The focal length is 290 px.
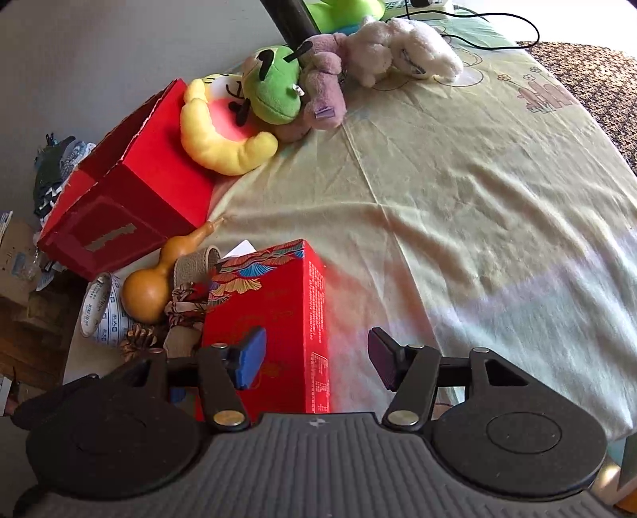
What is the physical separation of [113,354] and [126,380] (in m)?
0.315

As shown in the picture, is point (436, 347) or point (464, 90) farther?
point (464, 90)

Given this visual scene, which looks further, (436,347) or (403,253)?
(403,253)

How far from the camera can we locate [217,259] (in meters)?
0.267

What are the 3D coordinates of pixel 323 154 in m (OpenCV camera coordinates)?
(0.005, -0.114, 0.311)

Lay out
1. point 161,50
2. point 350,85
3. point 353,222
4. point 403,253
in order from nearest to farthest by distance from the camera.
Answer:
point 403,253
point 353,222
point 350,85
point 161,50

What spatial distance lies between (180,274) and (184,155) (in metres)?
0.157

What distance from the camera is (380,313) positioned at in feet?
0.655

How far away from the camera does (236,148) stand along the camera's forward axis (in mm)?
318

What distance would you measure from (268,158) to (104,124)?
2.832 ft

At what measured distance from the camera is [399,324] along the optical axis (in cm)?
19.0

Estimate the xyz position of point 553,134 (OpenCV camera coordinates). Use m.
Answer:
(0.230, -0.122, 0.204)

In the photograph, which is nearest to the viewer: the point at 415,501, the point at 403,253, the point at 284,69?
the point at 415,501

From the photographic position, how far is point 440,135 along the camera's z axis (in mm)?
259

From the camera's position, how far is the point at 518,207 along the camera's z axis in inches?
7.50

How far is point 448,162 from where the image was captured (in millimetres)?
238

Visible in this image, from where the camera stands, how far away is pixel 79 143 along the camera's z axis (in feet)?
2.225

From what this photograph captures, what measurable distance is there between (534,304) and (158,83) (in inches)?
37.47

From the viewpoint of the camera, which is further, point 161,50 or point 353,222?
point 161,50

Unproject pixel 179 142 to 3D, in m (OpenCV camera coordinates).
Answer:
(-0.168, -0.140, 0.311)

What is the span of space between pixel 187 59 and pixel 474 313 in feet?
2.770

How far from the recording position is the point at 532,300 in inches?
6.19

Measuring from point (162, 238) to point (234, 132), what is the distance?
15.3 cm
